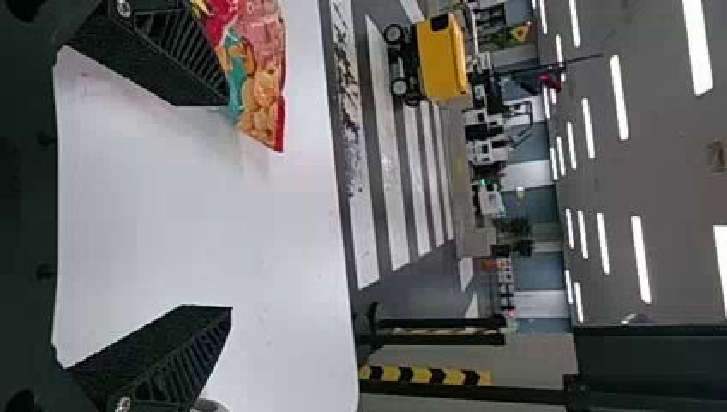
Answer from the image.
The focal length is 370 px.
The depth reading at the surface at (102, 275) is 256mm.
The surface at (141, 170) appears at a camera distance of 293mm.
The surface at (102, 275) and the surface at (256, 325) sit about 173mm from each other.
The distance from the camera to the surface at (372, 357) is 2460mm.
